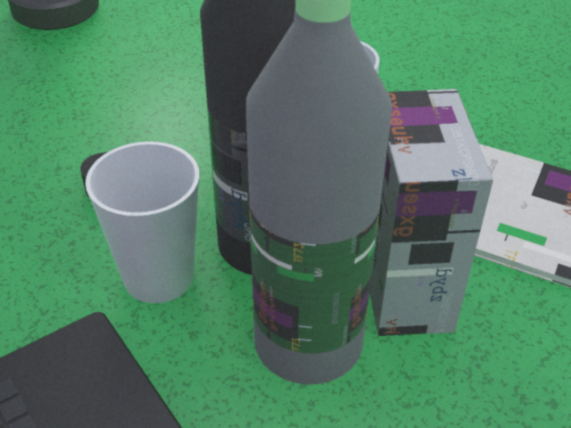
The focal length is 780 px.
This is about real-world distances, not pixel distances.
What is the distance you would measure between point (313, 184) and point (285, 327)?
14.2 cm

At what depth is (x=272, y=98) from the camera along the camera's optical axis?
44.2 cm

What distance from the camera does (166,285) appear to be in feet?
2.099

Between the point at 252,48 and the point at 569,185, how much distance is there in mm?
387

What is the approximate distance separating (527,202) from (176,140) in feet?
1.176

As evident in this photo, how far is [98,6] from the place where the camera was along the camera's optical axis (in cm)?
101.6

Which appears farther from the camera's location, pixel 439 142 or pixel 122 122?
pixel 122 122

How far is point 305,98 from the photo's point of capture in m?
0.431

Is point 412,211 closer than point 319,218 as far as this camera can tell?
No

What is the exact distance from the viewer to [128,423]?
559mm

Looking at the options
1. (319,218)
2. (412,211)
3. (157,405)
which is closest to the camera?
(319,218)

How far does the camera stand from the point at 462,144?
547 mm

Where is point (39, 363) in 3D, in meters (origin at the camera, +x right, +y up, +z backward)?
(-0.188, -0.115, -0.596)

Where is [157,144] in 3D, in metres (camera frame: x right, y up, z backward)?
(-0.103, 0.056, -0.627)

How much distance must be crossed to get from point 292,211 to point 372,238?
0.072 m

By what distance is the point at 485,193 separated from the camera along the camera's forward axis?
20.81 inches

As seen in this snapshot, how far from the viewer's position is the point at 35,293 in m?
0.662
